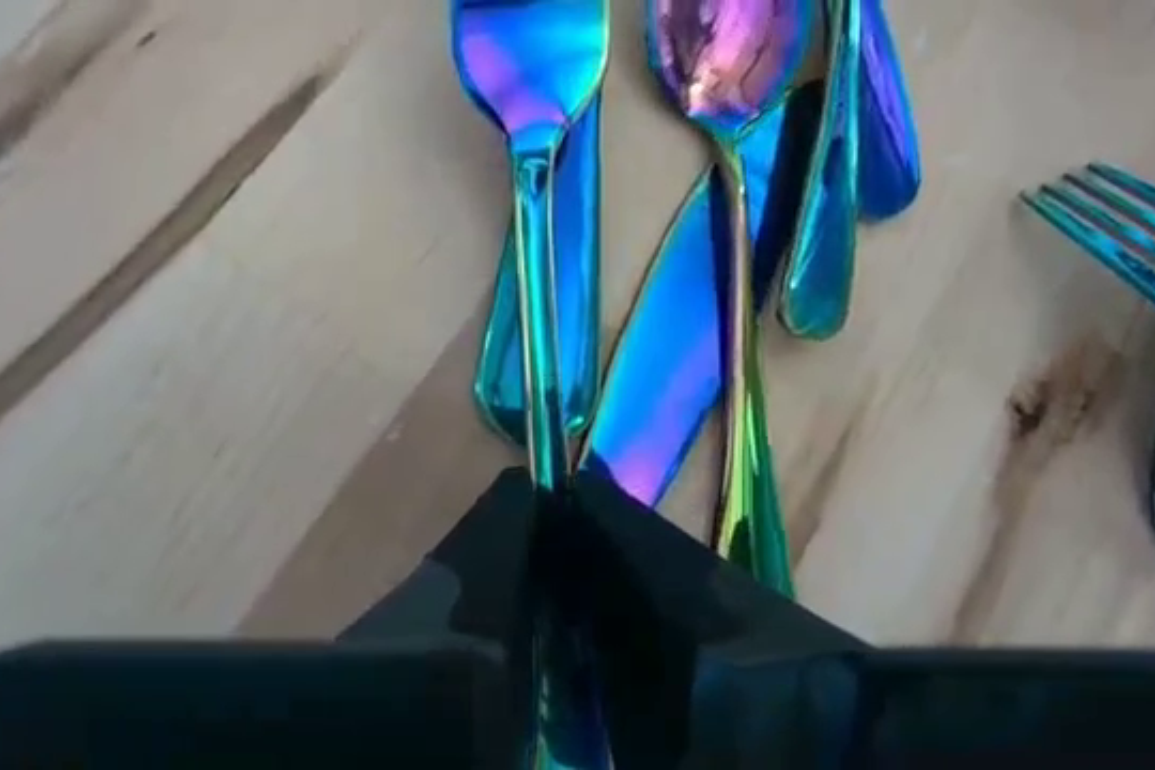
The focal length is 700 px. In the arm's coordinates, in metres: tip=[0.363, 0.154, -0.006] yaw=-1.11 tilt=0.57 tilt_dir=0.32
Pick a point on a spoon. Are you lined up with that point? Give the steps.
Spoon: at (730, 86)
Going straight down, the gripper lands at: (551, 502)
Gap right in the image ≈ 0.029 m
Gap up in the image ≈ 0.068 m
Image right, in the arm's axes = (cos(yaw), sin(yaw)) = (cos(-1.11), sin(-1.11)) = (0.445, -0.896)
Image up, in the arm's axes = (-sin(yaw), cos(yaw)) = (0.896, 0.445)
Move = gap right * image right + gap up * image up = 0.029 * (0.445, -0.896) + 0.068 * (0.896, 0.445) = (0.074, 0.004) m
New position = tip + move = (0.363, 0.154) + (0.074, 0.004) = (0.437, 0.158) m
Length of the move = sqrt(0.074^2 + 0.004^2) = 0.074 m
Lined up (within 0.02 m)? 0.074 >= 0.02, so no
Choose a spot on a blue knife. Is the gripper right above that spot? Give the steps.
Blue knife: at (659, 366)
Going straight down, the gripper lands at: (551, 502)
Gap right in the image ≈ 0.016 m
Gap up in the image ≈ 0.021 m
Image right, in the arm's axes = (cos(yaw), sin(yaw)) = (cos(-1.11), sin(-1.11)) = (0.445, -0.896)
Image up, in the arm's axes = (-sin(yaw), cos(yaw)) = (0.896, 0.445)
Move = gap right * image right + gap up * image up = 0.016 * (0.445, -0.896) + 0.021 * (0.896, 0.445) = (0.026, -0.005) m
New position = tip + move = (0.363, 0.154) + (0.026, -0.005) = (0.389, 0.149) m
Length of the move = sqrt(0.026^2 + (-0.005)^2) = 0.026 m
Lined up (within 0.02 m)? 0.026 >= 0.02, so no
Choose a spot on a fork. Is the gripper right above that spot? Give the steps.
Fork: at (529, 129)
Going straight down, the gripper lands at: (551, 502)
Gap right in the image ≈ -0.006 m
Gap up in the image ≈ 0.054 m
Image right, in the arm's axes = (cos(yaw), sin(yaw)) = (cos(-1.11), sin(-1.11)) = (0.445, -0.896)
Image up, in the arm's axes = (-sin(yaw), cos(yaw)) = (0.896, 0.445)
Move = gap right * image right + gap up * image up = -0.006 * (0.445, -0.896) + 0.054 * (0.896, 0.445) = (0.046, 0.029) m
New position = tip + move = (0.363, 0.154) + (0.046, 0.029) = (0.409, 0.183) m
Length of the move = sqrt(0.046^2 + 0.029^2) = 0.054 m
Lined up (within 0.02 m)? 0.054 >= 0.02, so no
